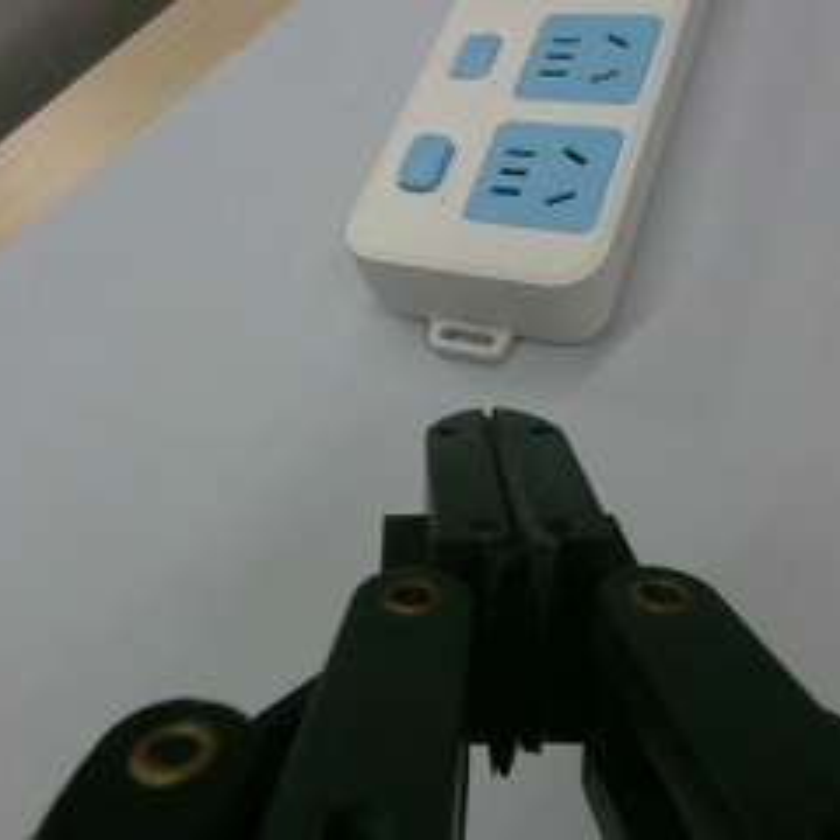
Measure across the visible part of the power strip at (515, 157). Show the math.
Real size ≈ 7.4 cm
Edges: (395, 120), (646, 198)
Size in the image = sqrt((646 - 395)^2 + (198 - 120)^2) = 263 px
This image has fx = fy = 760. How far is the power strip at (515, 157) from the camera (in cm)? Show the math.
Depth = focal length * real size / size in the image = 760 * 7.4 / 263 = 21.4 cm
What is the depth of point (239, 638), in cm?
19.3
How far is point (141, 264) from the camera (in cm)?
26.2
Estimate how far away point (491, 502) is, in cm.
8.9
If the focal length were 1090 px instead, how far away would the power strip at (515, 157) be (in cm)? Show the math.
Depth = focal length * real size / size in the image = 1090 * 7.4 / 263 = 30.7 cm
